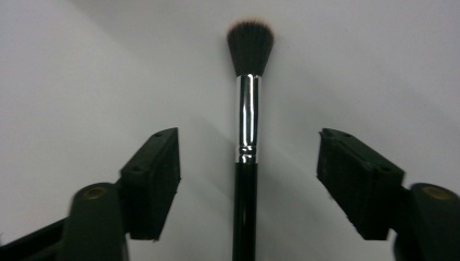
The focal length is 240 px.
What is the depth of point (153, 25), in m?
0.137
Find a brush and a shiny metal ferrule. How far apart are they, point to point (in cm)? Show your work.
Brush: at (250, 36), depth ~ 12.1 cm
Shiny metal ferrule: at (247, 81), depth ~ 12.2 cm
Gap in the image plane ~ 2.3 cm
Depth gap = 12.2 - 12.1 = 0.1 cm
Total distance = sqrt(gap in the image plane**2 + depth gap**2) = sqrt(2.3**2 + 0.1**2) = 2.3 cm
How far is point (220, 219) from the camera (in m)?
0.127
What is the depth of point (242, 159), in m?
0.120
